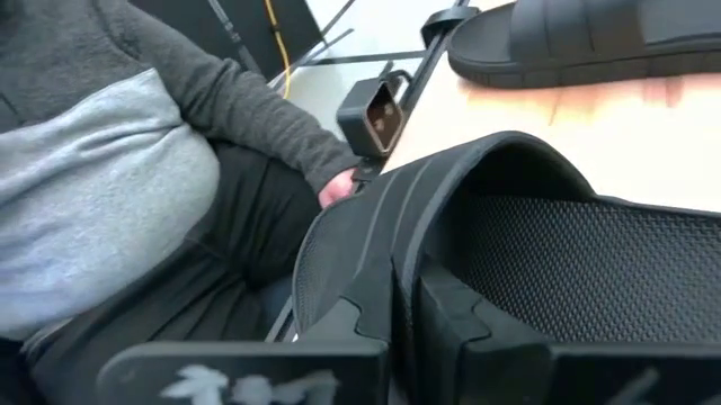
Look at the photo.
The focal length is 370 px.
Prompt: Report the depth difference of the spot at pixel x=174, y=138 with respect to the spot at pixel x=503, y=298.
Response: About 15.9 inches

Prompt: How far is the spot at pixel x=528, y=102 to the spot at pixel x=118, y=92?
Response: About 20.2 inches

Prompt: How far away does the spot at pixel x=82, y=185 sit from the point where this was shot?
Response: About 17.0 inches

Prompt: Distance between the spot at pixel x=174, y=138 and the spot at pixel x=676, y=140 please
Response: About 23.5 inches

Prompt: Which is further off, the spot at pixel x=676, y=140 or the spot at pixel x=528, y=102?
Response: The spot at pixel x=528, y=102

Prompt: What's the distance to the spot at pixel x=118, y=92 from the camera position?
Response: About 19.3 inches

Prompt: Next, the distance between the spot at pixel x=82, y=185 and the spot at pixel x=113, y=264.
Response: About 4.3 inches

Prompt: Guess how far the spot at pixel x=113, y=264 is from the lens.
Response: About 18.3 inches

